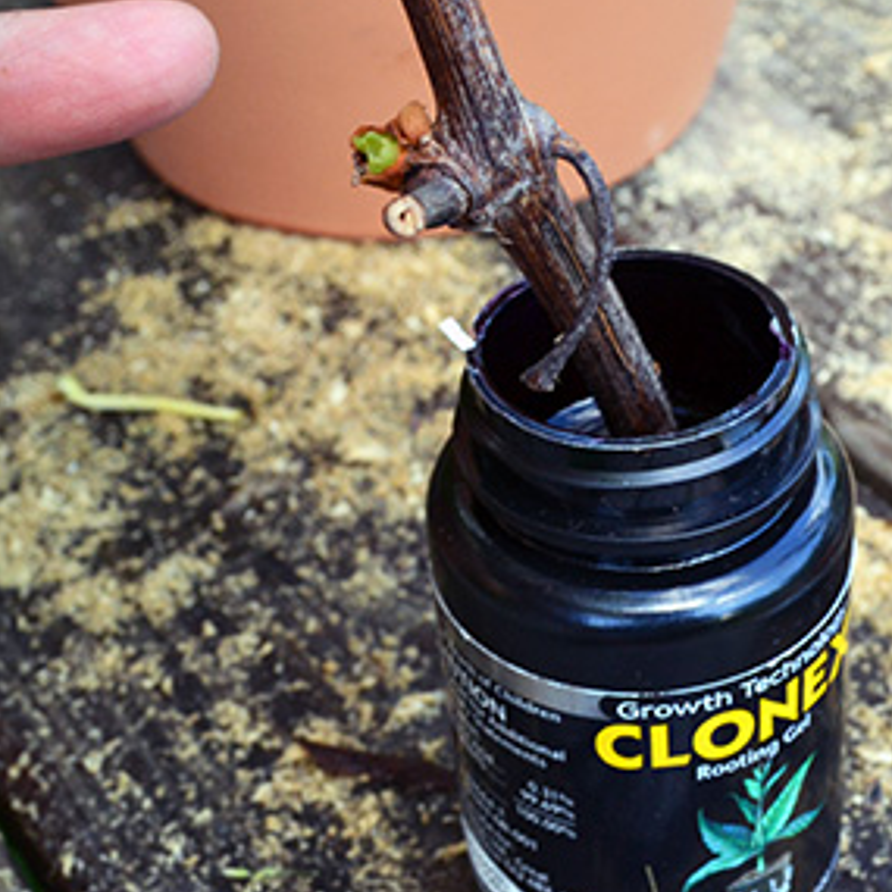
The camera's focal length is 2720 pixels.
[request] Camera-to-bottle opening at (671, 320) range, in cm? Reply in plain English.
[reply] The depth at the bottle opening at (671, 320) is 33.3 centimeters.
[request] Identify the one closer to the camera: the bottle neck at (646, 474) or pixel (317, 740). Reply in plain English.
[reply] In the comparison between the bottle neck at (646, 474) and pixel (317, 740), the closer to the camera is the bottle neck at (646, 474).
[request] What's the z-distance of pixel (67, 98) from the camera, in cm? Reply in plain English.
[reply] Looking through the camera, pixel (67, 98) is about 33.1 centimeters away.
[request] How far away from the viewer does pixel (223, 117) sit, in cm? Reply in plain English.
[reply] Pixel (223, 117) sits 41.9 centimeters from the camera.
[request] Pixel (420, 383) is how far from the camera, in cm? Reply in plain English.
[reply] The z-distance from the camera to pixel (420, 383) is 41.1 centimeters.
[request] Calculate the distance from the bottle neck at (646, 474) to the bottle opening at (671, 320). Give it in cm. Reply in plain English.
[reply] The bottle neck at (646, 474) and the bottle opening at (671, 320) sit about 4.2 centimeters from each other.
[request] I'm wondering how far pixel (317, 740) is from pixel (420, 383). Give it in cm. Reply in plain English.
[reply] As the crow flies, pixel (420, 383) to pixel (317, 740) is 7.1 centimeters.
